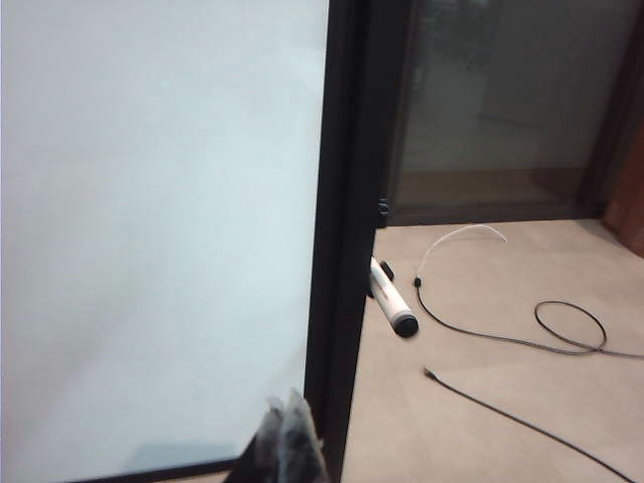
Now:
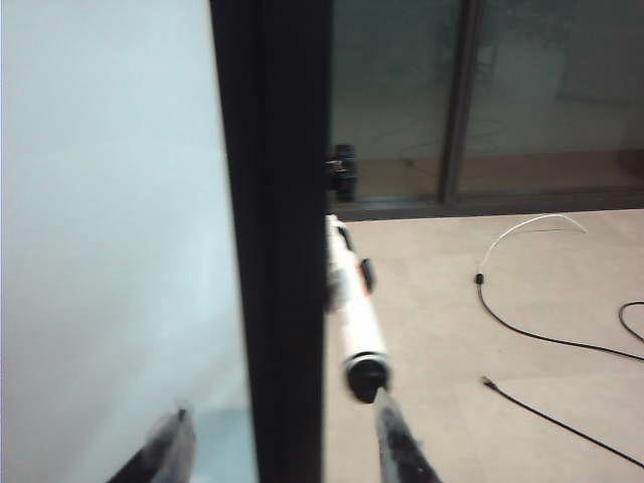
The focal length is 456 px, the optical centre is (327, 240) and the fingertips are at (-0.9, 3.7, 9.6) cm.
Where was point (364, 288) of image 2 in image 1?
[389, 279]
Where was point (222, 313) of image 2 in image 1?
[294, 298]
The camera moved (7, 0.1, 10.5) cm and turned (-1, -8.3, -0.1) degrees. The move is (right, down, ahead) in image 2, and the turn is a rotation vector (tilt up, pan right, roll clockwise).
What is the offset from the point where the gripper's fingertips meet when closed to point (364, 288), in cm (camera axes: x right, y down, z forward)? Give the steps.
In image 1: (389, 279)
Lens distortion: small
Corrected for the turn = (389, 279) rotated by (1, 8.3, 0.1) degrees = (458, 272)
Shift in x = 458 - 364 = 94 px
Pixels from centre = 458 - 327 = 131 px
Depth = (focal length * move right - pixels from centre * move ahead) / shift = (456 * 7 - 131 * 10.5) / 94 = (3192 - 1375.5) / 94 = 1816.5 / 94 = 19.3 cm
Right of the camera = (x - centre x) * depth / focal length = (364 - 327) * 19.3 / 456 = 1.6 cm
Down from the camera = (y - centre y) * depth / focal length = (288 - 240) * 19.3 / 456 = 2.0 cm
Offset = (right, down, depth) - fingertips = (1.6, 2.0, 19.3) - (-0.9, 3.7, 9.6) = (2.5, -1.7, 9.7) cm
Is that point where the fingertips would close? no
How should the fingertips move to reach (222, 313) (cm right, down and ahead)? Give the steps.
In image 1: (294, 298)
Lens distortion: small
Corrected for the turn = (294, 298) rotated by (1, 8.3, 0.1) degrees = (360, 290)
Shift in x = 360 - 222 = 138 px
Pixels from centre = 360 - 327 = 33 px
Depth = (focal length * move right - pixels from centre * move ahead) / shift = (456 * 7 - 33 * 10.5) / 138 = (3192 - 346.5) / 138 = 2845.5 / 138 = 20.6 cm
Right of the camera = (x - centre x) * depth / focal length = (222 - 327) * 20.6 / 456 = -4.7 cm
Down from the camera = (y - centre y) * depth / focal length = (313 - 240) * 20.6 / 456 = 3.3 cm
Offset = (right, down, depth) - fingertips = (-4.7, 3.3, 20.6) - (-0.9, 3.7, 9.6) = (-3.8, -0.4, 11.0) cm
Is that point where the fingertips would close? no
